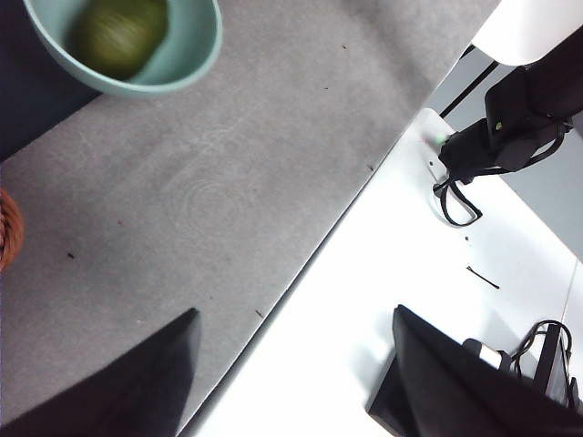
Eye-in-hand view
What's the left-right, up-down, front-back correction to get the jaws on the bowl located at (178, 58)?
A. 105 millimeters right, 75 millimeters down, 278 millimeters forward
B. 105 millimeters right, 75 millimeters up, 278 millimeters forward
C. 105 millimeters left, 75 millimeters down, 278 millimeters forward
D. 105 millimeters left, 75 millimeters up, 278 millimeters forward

D. 105 millimeters left, 75 millimeters up, 278 millimeters forward

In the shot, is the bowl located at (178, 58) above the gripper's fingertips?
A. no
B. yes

B. yes

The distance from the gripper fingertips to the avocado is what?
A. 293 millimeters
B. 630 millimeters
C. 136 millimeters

A. 293 millimeters

